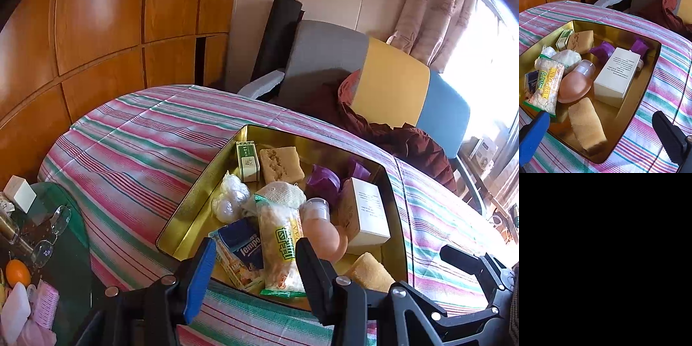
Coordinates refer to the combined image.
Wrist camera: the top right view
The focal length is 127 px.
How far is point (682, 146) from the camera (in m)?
0.06
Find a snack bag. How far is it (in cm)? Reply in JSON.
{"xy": [547, 87], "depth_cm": 19.5}
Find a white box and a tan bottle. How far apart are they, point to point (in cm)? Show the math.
White box: pixel (618, 72), depth ≈ 20.1 cm
Tan bottle: pixel (577, 85), depth ≈ 20.7 cm
Gap in the image plane ≈ 7.0 cm
Depth gap = 20.7 − 20.1 = 0.6 cm
Straight-line distance = √(gap in the image plane² + depth gap²) = √(7.0² + 0.6²) = 7.0 cm
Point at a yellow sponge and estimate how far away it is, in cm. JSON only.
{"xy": [587, 125], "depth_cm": 14.5}
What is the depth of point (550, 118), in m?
0.21
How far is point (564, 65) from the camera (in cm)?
24.2
